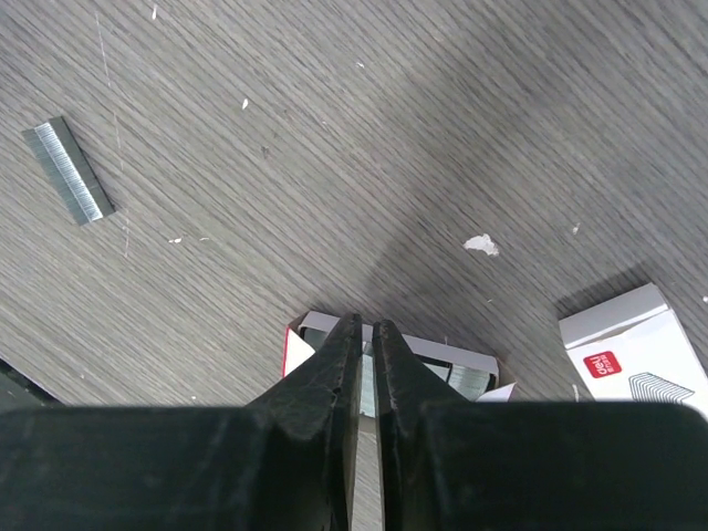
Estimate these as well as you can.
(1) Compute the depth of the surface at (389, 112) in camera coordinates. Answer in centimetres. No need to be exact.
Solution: 14 cm
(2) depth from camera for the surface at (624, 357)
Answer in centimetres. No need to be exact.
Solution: 13 cm
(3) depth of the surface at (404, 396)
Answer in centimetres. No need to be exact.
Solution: 8 cm
